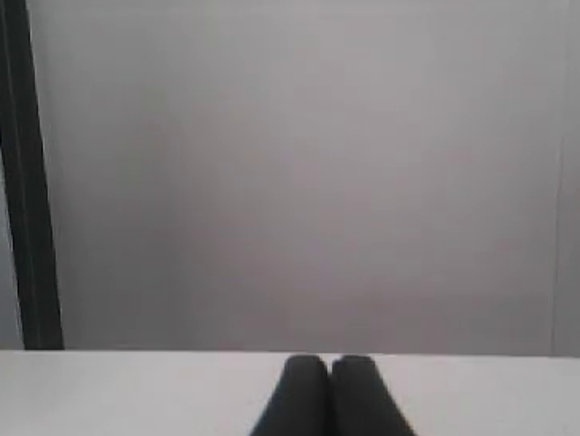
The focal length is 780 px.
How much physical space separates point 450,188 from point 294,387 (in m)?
1.009

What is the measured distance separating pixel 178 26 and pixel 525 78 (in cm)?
47.6

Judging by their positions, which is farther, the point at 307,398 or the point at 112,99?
the point at 112,99

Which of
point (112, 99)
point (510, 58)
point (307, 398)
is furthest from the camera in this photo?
point (112, 99)

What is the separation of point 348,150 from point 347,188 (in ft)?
0.179

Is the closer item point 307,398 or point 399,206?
point 307,398

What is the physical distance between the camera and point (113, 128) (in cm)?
112.2

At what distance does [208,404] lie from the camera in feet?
2.160

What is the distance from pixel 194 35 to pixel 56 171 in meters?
0.284

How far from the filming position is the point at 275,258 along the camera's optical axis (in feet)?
3.734

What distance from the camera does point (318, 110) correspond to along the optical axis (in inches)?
42.53

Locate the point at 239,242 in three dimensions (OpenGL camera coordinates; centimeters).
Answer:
(-7.4, -3.6, -113.9)

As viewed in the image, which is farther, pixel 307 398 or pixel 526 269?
pixel 526 269

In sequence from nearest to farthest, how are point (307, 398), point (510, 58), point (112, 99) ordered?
point (307, 398), point (510, 58), point (112, 99)

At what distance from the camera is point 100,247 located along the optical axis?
116.7 cm

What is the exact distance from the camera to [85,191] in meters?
1.149

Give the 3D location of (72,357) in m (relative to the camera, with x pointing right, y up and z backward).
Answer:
(-0.210, -0.134, -0.769)

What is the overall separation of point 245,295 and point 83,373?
1.455 feet

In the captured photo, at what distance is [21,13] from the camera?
1085 mm

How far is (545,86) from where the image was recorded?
1.038 meters

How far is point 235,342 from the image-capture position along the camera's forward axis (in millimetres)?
1179

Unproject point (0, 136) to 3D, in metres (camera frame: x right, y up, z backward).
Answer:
(-0.393, 0.112, -1.084)

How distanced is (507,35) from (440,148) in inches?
6.80
